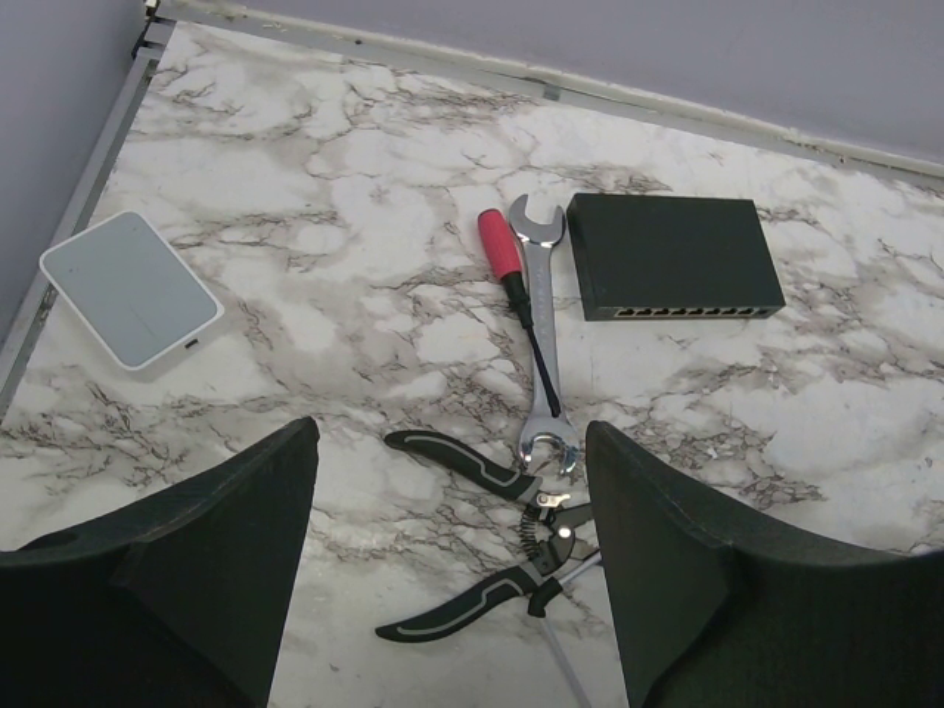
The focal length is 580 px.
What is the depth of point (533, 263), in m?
0.442
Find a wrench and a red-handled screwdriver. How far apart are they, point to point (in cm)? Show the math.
Wrench: pixel (539, 236), depth: about 45.1 cm
Red-handled screwdriver: pixel (496, 235), depth: about 43.4 cm
Offset in the image plane: about 3.4 cm
Depth offset = 45.1 - 43.4 = 1.7 cm
Total distance = sqrt(offset in the image plane^2 + depth offset^2) = sqrt(3.4^2 + 1.7^2) = 3.8 cm
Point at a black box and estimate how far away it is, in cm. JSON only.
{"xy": [657, 257], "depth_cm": 44.1}
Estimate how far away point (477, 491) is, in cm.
37.3
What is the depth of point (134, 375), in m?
0.362
